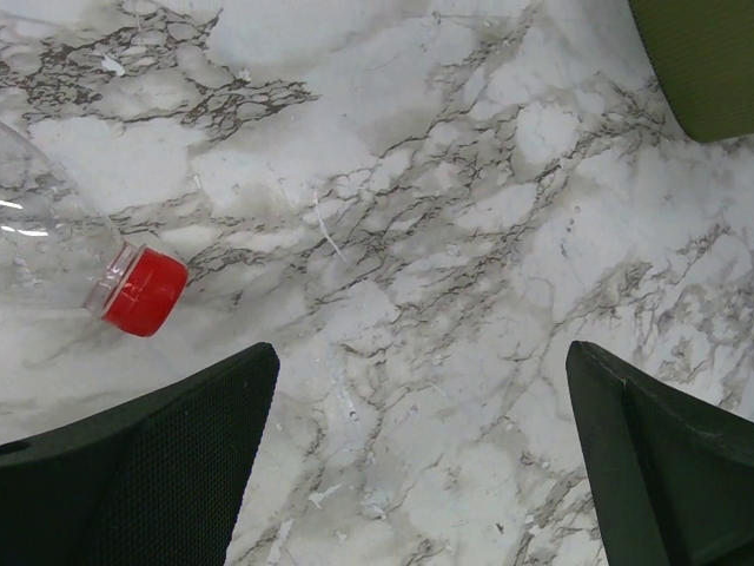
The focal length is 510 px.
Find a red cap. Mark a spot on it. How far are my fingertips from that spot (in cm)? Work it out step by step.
Where the fingertips would meet: at (420, 353), depth ≈ 14.9 cm
Red cap: at (140, 307), depth ≈ 18.4 cm
Forward = object depth - fingertip depth = 18.4 - 14.9 = 3.5 cm
Right of the fingertips ≈ -10.3 cm
Down from the fingertips ≈ -1.2 cm
Distance = √(forward² + right² + down²) = √(3.5² + (-10.3)² + (-1.2)²) = 10.9 cm
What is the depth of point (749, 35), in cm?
38.3
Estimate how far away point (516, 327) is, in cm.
34.7
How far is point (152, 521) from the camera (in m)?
0.086
